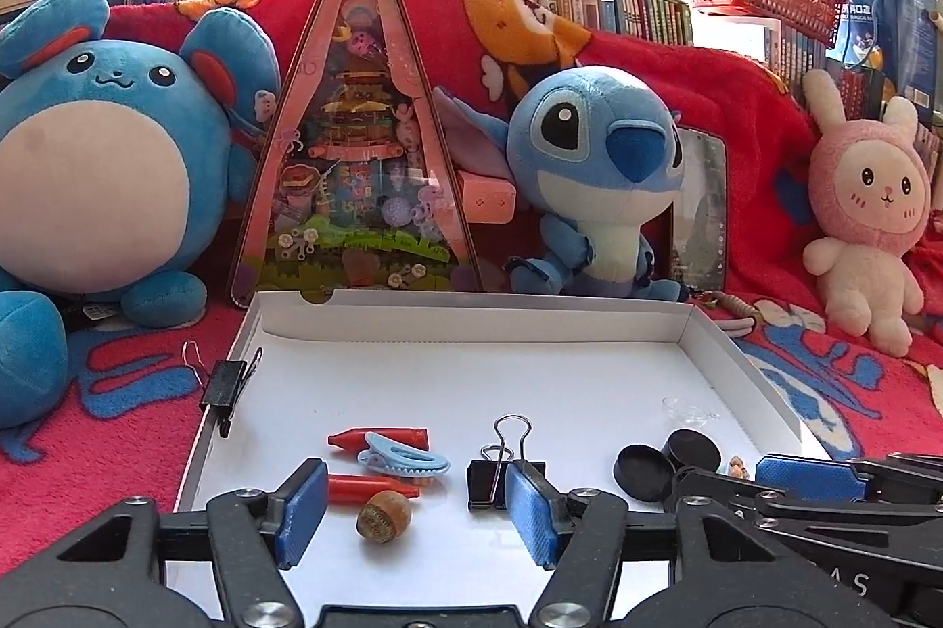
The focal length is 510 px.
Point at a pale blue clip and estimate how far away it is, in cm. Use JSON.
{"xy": [387, 456], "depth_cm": 21.1}
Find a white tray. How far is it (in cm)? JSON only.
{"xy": [447, 364], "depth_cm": 29.6}
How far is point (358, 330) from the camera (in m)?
0.31
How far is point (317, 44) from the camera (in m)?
0.26
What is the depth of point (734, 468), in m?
0.22
